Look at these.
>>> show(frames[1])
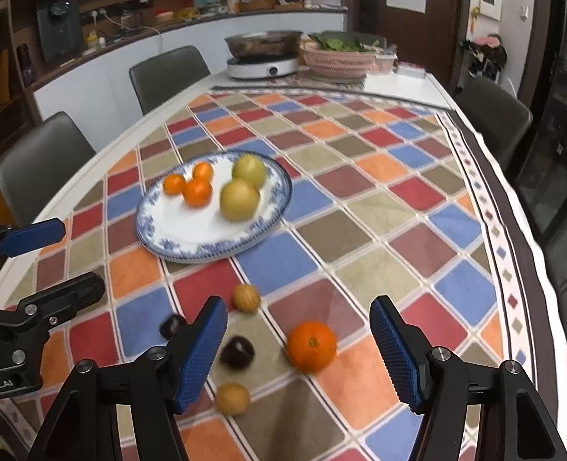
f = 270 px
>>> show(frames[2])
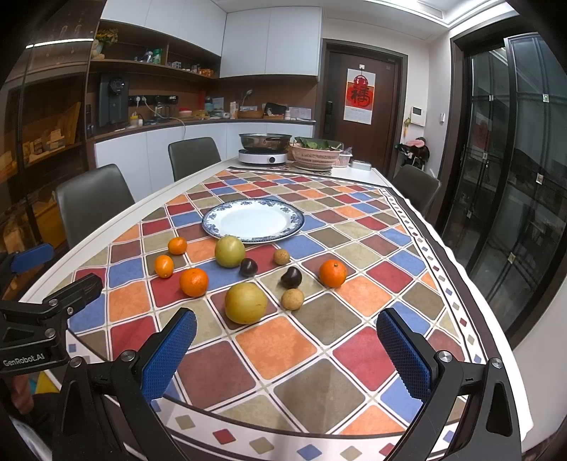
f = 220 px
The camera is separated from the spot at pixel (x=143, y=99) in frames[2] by one hundred sixteen centimetres.
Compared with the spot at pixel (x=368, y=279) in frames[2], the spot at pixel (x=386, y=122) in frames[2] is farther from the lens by one hundred seventy-three centimetres.
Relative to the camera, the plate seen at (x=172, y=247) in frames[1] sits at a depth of twenty-nine centimetres.
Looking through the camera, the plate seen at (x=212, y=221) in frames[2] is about forty-four centimetres away.
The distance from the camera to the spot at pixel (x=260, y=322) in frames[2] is twenty-five centimetres.
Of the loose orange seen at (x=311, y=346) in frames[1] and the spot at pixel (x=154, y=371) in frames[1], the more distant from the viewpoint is the loose orange seen at (x=311, y=346) in frames[1].
